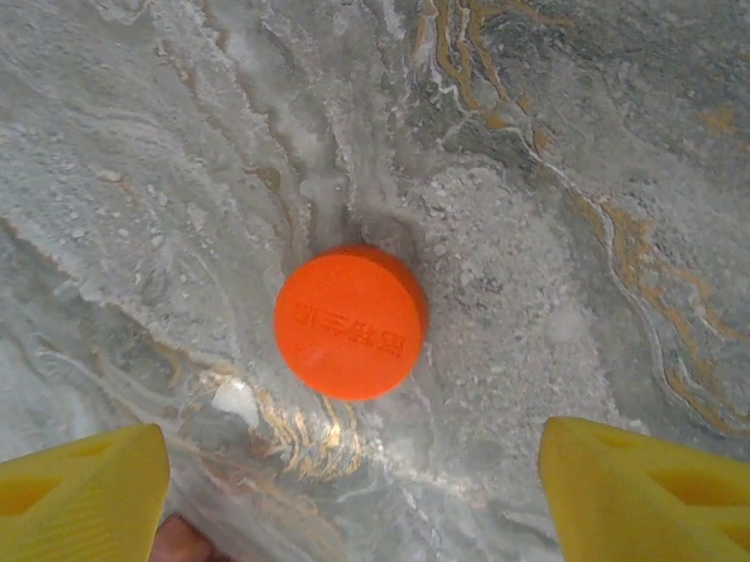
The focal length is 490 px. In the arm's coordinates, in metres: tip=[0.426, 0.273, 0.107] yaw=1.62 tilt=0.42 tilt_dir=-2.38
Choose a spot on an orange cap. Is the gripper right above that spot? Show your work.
Orange cap: pixel (350, 316)
Going straight down, the gripper lands at: (410, 343)
Error right in the picture ≈ -0.020 m
Error up in the picture ≈ 0.008 m
Picture right, in the arm's axes = (cos(yaw), sin(yaw)) = (cos(1.62), sin(1.62)) = (-0.049, 0.999)
Picture up, in the arm's axes = (-sin(yaw), cos(yaw)) = (-0.999, -0.049)
Move = error right × picture right + error up × picture up = -0.020 × (-0.049, 0.999) + 0.008 × (-0.999, -0.049) = (-0.007, -0.020) m
New position = tip + move = (0.426, 0.273) + (-0.007, -0.020) = (0.419, 0.253) m
Length of the move = √((-0.007)² + (-0.020)²) = 0.021 m
Lined up (within 0.02 m)? 0.021 ≥ 0.02, so no
